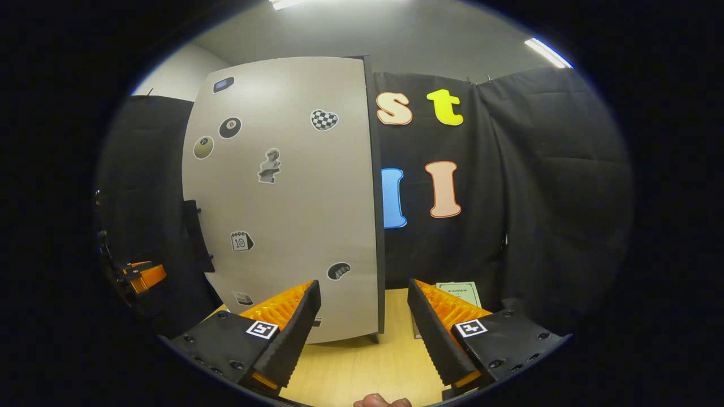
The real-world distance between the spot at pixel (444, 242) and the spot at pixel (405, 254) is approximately 227 millimetres.
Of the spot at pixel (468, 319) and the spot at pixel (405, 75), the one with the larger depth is the spot at pixel (405, 75).
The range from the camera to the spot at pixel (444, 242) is 900 millimetres.
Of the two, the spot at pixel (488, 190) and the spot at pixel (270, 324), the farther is the spot at pixel (488, 190).
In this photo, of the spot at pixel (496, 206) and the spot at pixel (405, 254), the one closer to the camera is the spot at pixel (496, 206).
